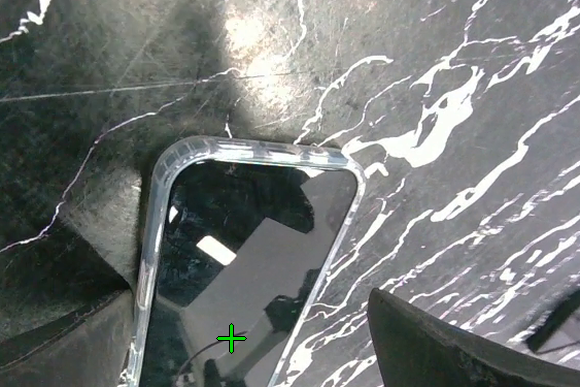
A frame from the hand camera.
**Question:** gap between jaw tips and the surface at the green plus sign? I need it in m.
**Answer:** 0.034

